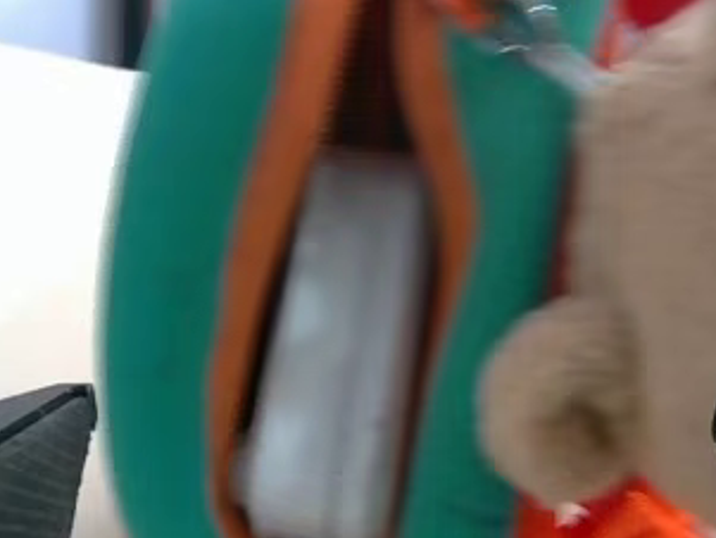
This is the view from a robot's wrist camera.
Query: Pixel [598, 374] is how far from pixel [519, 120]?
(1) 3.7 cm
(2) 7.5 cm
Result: (1)
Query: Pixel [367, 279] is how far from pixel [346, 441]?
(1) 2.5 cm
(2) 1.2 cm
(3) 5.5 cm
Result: (1)
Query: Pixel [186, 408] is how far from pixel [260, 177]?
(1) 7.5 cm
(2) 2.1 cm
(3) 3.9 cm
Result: (3)
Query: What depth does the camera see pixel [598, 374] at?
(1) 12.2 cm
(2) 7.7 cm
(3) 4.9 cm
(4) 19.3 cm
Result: (1)
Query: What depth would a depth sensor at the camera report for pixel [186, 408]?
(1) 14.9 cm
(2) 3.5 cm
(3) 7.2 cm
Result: (1)
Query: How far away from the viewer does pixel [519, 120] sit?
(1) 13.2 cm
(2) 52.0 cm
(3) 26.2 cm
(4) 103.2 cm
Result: (1)
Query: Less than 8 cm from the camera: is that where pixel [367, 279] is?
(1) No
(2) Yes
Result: (1)
